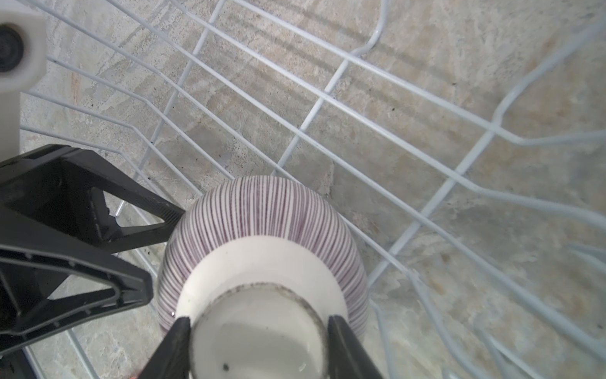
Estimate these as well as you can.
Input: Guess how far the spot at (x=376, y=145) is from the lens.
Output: ~179 mm
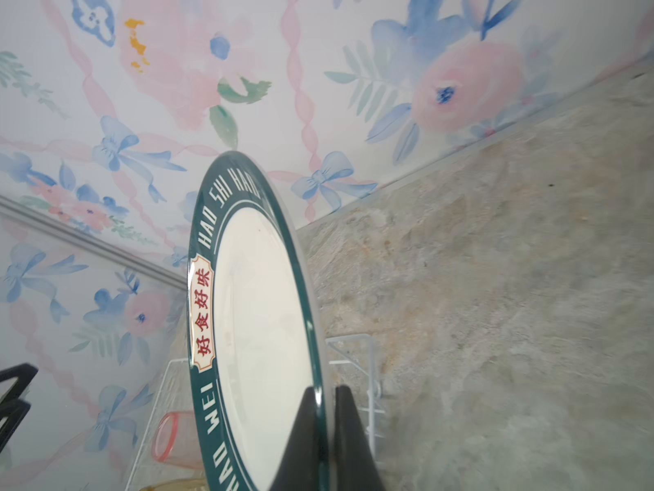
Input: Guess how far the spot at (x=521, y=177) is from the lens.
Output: ~365 mm
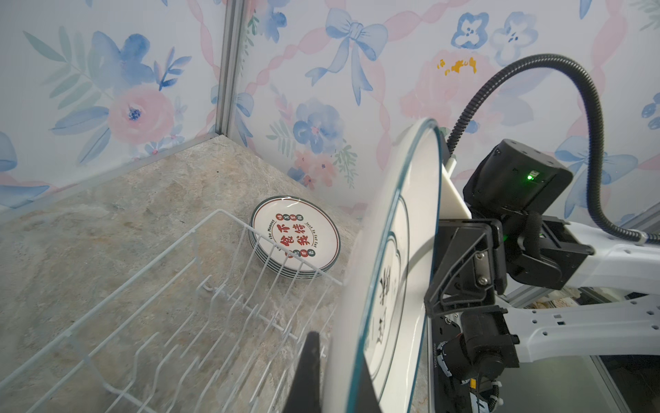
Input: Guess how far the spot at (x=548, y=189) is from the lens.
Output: ~227 mm
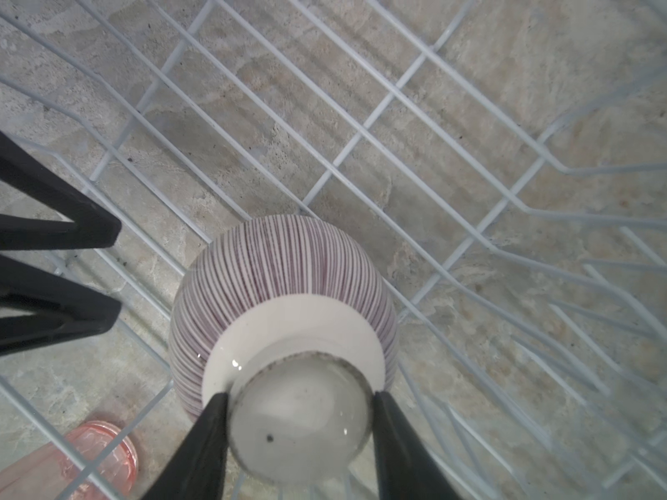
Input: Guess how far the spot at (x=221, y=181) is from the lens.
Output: ~181 mm
